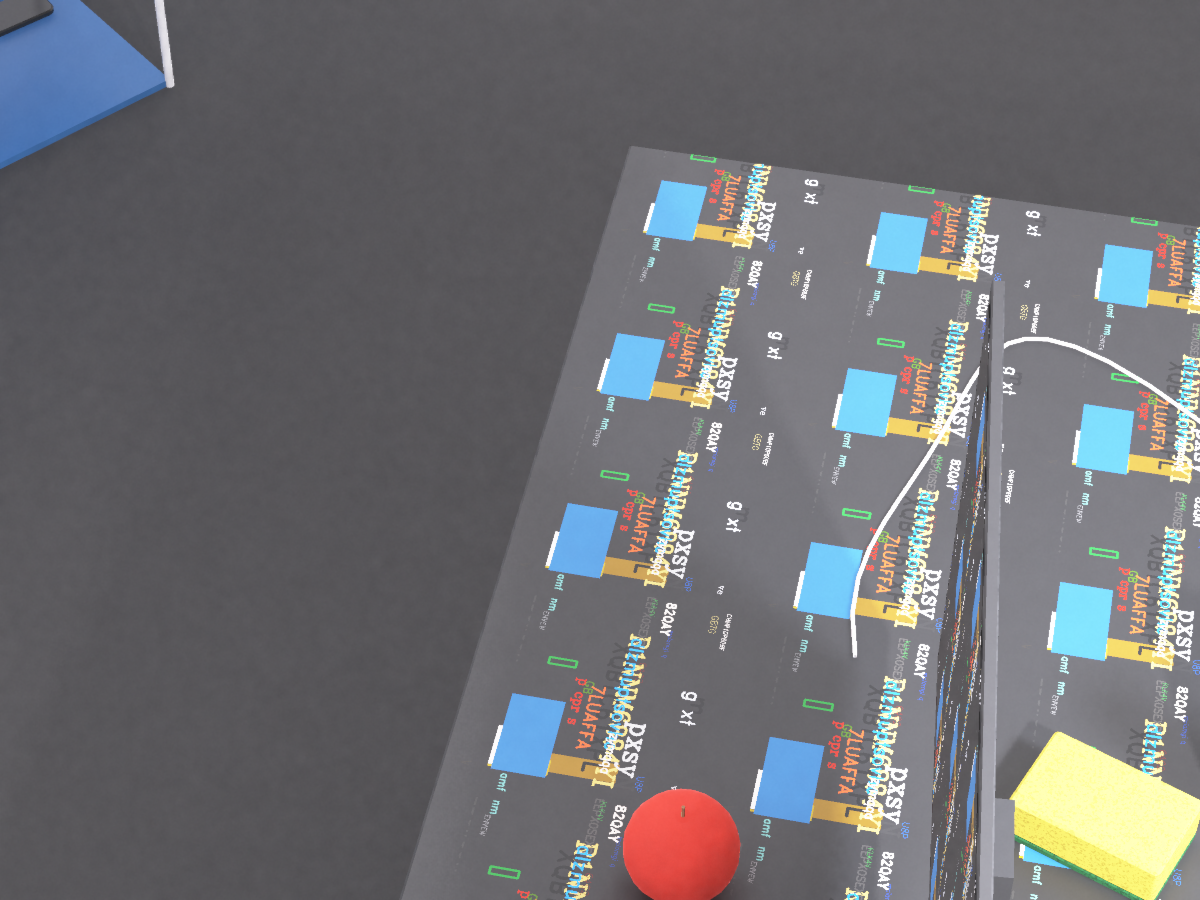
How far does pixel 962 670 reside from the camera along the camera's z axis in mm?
1726

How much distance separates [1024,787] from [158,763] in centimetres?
113.2

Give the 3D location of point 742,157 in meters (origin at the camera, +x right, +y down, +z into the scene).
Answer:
(0.170, -0.348, 3.483)

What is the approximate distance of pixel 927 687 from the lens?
2.113 metres

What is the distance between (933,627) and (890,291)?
1.163 ft

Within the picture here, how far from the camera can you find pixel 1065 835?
6.510 feet

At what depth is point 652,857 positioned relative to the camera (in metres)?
1.938

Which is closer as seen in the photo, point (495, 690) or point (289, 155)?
point (495, 690)

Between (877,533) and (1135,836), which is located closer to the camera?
(1135,836)

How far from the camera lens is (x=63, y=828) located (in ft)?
9.241

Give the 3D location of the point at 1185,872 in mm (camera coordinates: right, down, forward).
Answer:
(401, 289, 2005)

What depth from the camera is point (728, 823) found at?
1.957 m

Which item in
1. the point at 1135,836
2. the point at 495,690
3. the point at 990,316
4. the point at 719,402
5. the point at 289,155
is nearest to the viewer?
the point at 990,316

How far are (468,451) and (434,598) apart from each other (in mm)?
209

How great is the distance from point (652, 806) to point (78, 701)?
111.3 cm

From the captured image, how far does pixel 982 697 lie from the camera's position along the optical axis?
60.90 inches

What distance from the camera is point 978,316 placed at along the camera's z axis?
2373mm

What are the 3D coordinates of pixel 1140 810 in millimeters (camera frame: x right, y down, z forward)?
(368, 245, 1991)

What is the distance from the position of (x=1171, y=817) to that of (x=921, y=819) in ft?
0.562

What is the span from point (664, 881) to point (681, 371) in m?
0.523

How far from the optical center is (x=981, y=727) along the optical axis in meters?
1.534

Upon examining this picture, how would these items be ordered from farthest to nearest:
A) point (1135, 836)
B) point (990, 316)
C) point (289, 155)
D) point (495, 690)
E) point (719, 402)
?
point (289, 155)
point (719, 402)
point (495, 690)
point (1135, 836)
point (990, 316)

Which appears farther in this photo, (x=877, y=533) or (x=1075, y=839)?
(x=877, y=533)
